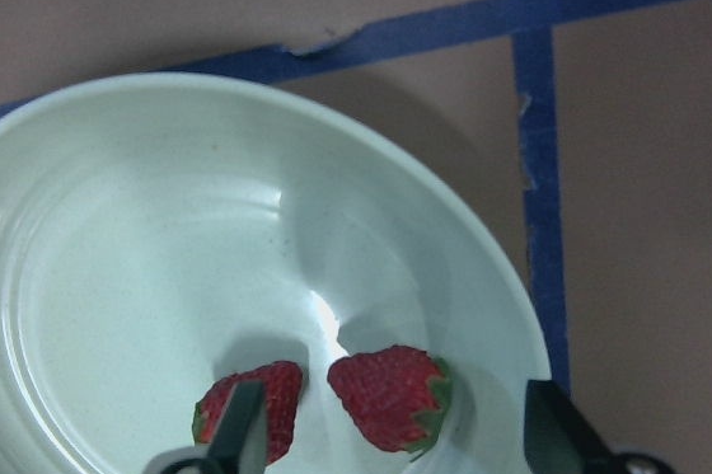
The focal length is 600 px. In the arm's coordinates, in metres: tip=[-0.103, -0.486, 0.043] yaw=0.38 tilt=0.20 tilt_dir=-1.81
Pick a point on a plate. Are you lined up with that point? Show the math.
Plate: at (153, 235)
Going straight down, the gripper lands at: (399, 383)
Gap right in the picture ≈ -0.073 m
Gap up in the picture ≈ 0.040 m
Picture right, in the arm's axes = (cos(yaw), sin(yaw)) = (cos(0.38), sin(0.38)) = (0.929, 0.371)
Picture up, in the arm's axes = (-sin(yaw), cos(yaw)) = (-0.371, 0.929)
Move = gap right * picture right + gap up * picture up = -0.073 * (0.929, 0.371) + 0.040 * (-0.371, 0.929) = (-0.083, 0.010) m
Goal = tip + move = (-0.103, -0.486) + (-0.083, 0.010) = (-0.186, -0.476) m
Distance to move = sqrt((-0.083)^2 + 0.010^2) = 0.084 m
Lined up (within 0.02 m)? 0.084 >= 0.02, so no
